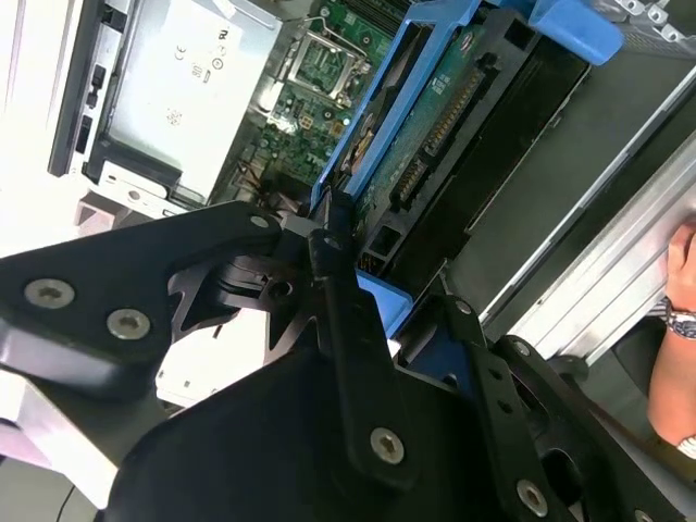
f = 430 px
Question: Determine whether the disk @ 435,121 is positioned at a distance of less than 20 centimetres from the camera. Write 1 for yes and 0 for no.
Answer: 1

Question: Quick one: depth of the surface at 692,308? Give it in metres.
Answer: approx. 0.524 metres

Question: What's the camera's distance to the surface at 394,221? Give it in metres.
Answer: approx. 0.129 metres

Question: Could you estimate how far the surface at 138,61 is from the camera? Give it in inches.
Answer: approx. 10.4 inches

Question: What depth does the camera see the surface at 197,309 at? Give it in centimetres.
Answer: approx. 10.4 centimetres

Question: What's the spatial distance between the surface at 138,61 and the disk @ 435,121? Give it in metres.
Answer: approx. 0.227 metres

